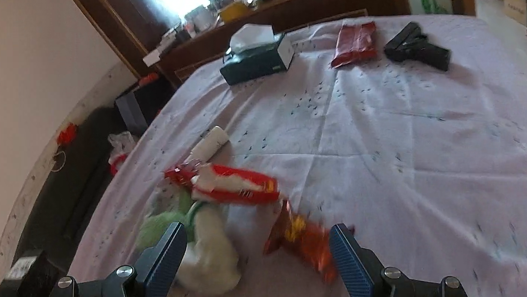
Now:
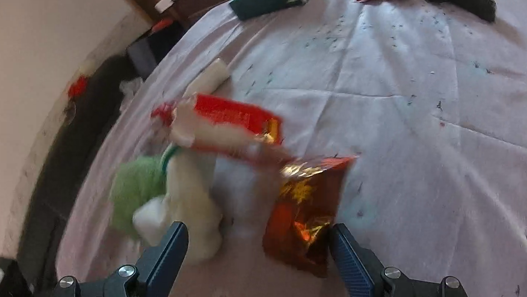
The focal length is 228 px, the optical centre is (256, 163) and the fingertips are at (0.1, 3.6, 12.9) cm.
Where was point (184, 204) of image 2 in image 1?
[212, 247]
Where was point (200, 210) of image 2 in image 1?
[225, 251]
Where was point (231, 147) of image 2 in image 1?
[241, 202]
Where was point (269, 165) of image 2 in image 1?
[271, 215]
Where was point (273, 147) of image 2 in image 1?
[273, 201]
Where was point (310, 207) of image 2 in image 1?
[309, 239]
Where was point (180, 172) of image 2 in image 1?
[206, 224]
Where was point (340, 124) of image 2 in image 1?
[324, 180]
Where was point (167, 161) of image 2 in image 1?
[193, 215]
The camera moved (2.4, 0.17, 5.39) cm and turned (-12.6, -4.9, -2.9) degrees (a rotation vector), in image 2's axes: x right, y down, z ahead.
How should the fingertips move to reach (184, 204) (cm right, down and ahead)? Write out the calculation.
In image 1: (212, 247)
Lens distortion: small
With the camera's turn undone = (212, 247) rotated by (12.6, 4.9, 2.9) degrees = (231, 191)
Parallax in x = 231 - 184 = 47 px
Pixels from centre = 231 - 256 = -25 px
Depth = (focal length * move right - pixels from centre * move ahead) / parallax = (228 * 2.4 - (-25) * 5.39) / 47 = (547.2 - (-134.75)) / 47 = 681.95 / 47 = 14.5 cm
Right of the camera ≈ -4.9 cm
Down from the camera ≈ 2.7 cm
Offset = (right, down, depth) - fingertips = (-4.9, 2.7, 14.5) - (0.1, 3.6, 12.9) = (-5.0, -0.9, 1.6) cm
Is that point where the fingertips would close? no
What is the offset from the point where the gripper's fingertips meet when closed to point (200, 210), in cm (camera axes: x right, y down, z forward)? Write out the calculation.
In image 1: (225, 251)
Lens distortion: small
With the camera's turn undone = (225, 251) rotated by (12.6, 4.9, 2.9) degrees = (243, 196)
Parallax in x = 243 - 200 = 43 px
Pixels from centre = 243 - 256 = -13 px
Depth = (focal length * move right - pixels from centre * move ahead) / parallax = (228 * 2.4 - (-13) * 5.39) / 43 = (547.2 - (-70.07)) / 43 = 617.27 / 43 = 14.4 cm
Right of the camera ≈ -3.7 cm
Down from the camera ≈ 3.0 cm
Offset = (right, down, depth) - fingertips = (-3.7, 3.0, 14.4) - (0.1, 3.6, 12.9) = (-3.8, -0.6, 1.5) cm
Is that point where the fingertips would close? maybe
